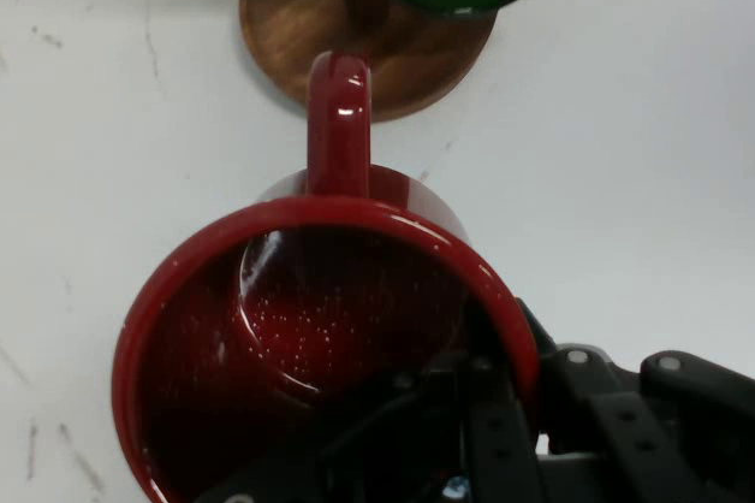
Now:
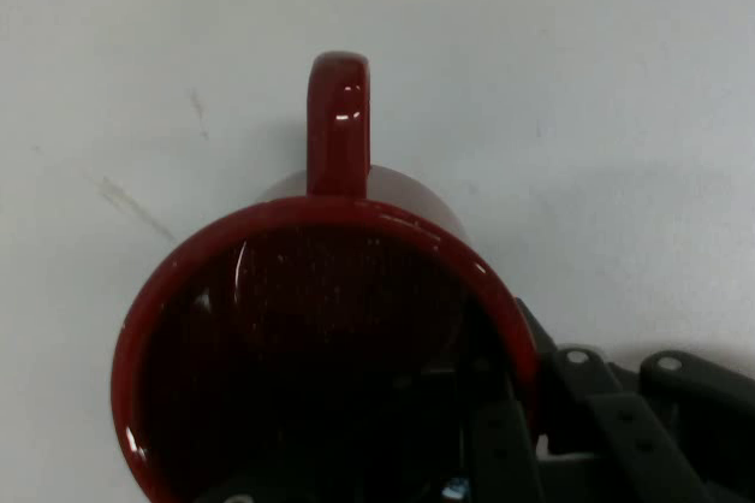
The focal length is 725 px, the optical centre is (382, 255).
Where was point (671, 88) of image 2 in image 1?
hidden
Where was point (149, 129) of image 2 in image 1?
[27, 291]
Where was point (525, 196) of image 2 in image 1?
hidden
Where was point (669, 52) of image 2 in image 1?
hidden
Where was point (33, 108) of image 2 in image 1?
out of view
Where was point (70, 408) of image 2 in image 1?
out of view
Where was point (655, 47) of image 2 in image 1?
hidden
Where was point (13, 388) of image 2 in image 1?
out of view
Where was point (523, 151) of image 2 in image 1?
hidden
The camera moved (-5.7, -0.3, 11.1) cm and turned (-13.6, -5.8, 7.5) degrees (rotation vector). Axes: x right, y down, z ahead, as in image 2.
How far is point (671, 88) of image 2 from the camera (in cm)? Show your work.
Same point in image 1: hidden, so can't triangulate
Depth ≈ 25.5 cm
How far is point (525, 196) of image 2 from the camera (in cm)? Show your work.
Same point in image 1: hidden, so can't triangulate
Depth ≈ 26.3 cm
